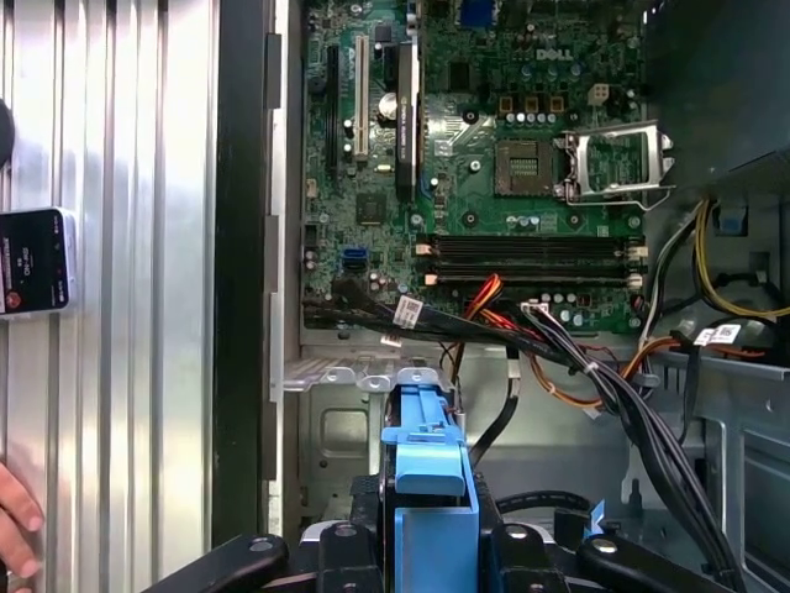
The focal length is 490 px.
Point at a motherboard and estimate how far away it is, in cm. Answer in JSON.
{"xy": [448, 105], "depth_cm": 35.4}
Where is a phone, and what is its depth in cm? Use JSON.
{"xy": [37, 237], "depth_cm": 35.9}
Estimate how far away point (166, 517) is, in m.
0.365
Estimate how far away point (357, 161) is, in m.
0.351
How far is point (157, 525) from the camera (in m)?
0.366
